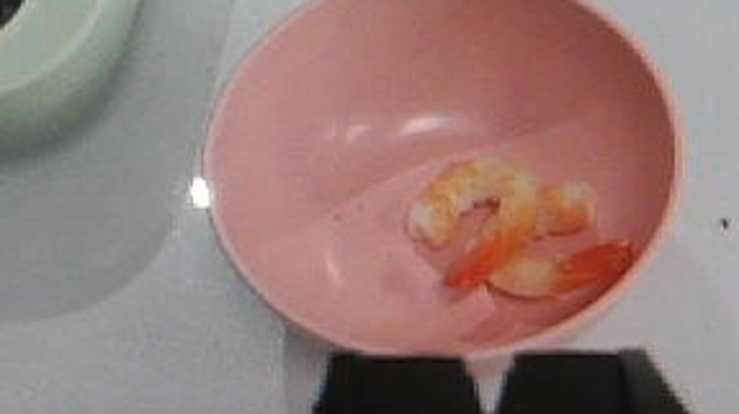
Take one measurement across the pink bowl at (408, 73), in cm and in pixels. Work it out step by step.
Physical size ≈ 13.3 cm
Opposite edges: (204, 160), (678, 160)
Apparent size = 678 - 204 = 474 px
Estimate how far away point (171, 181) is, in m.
0.421
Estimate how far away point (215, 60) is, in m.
0.449
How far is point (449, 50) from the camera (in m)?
0.407
